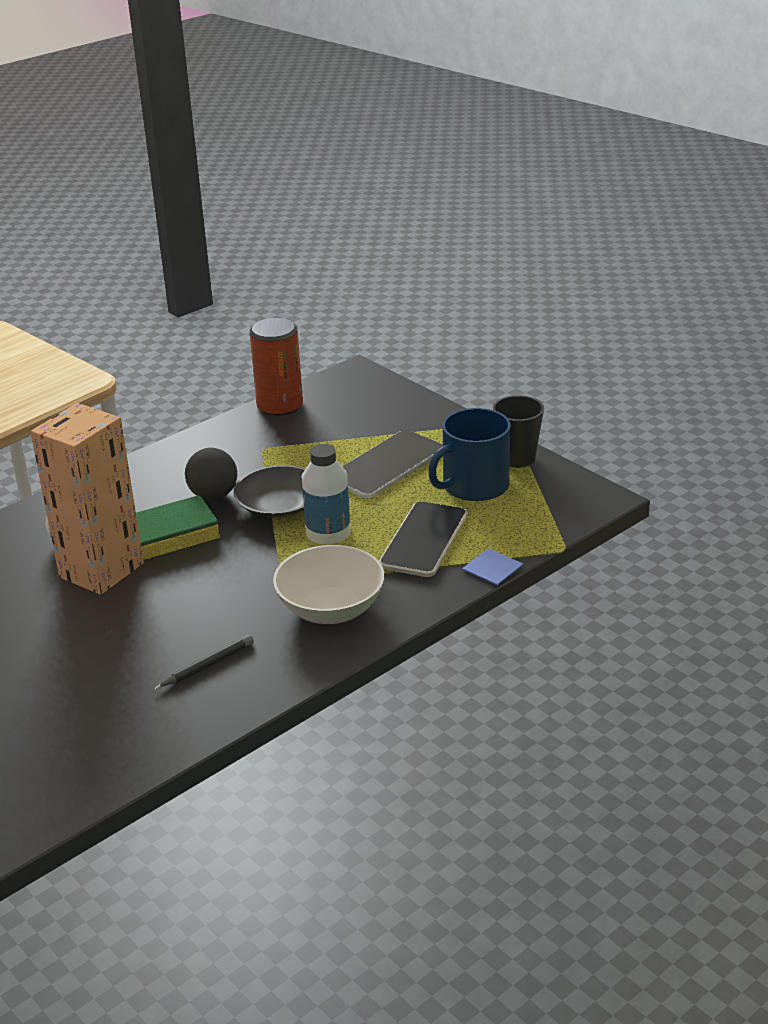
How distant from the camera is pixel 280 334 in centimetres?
194.3

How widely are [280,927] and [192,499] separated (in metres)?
0.76

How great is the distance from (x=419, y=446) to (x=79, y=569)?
489mm

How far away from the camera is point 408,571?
1.67 meters

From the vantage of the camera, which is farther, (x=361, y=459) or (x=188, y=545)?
(x=361, y=459)

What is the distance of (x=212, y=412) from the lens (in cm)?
350.0

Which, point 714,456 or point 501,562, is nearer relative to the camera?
point 501,562

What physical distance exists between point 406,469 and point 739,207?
2962mm

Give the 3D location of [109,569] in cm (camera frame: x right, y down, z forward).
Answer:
(-31.9, 6.7, 166.6)

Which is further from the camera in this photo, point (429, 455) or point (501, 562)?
point (429, 455)

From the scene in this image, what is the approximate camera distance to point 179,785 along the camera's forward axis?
4.662 ft

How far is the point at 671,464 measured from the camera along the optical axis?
322.6 cm

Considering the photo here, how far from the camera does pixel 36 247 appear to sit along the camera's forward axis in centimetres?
440.0

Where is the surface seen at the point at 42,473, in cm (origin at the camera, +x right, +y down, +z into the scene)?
(-38.4, -4.3, 161.4)

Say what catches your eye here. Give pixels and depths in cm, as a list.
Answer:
- marker (208, 661): 154.5 cm
- phone (389, 463): 186.8 cm

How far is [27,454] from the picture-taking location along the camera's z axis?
11.037ft

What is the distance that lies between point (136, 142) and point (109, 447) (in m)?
3.83

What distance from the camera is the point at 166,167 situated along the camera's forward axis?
12.221 feet
